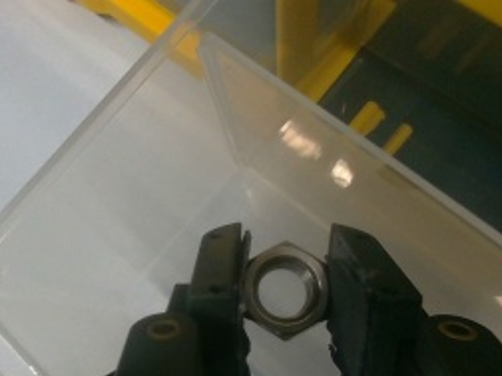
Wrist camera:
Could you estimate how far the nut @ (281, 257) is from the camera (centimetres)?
8.9
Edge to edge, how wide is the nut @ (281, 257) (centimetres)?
1.8
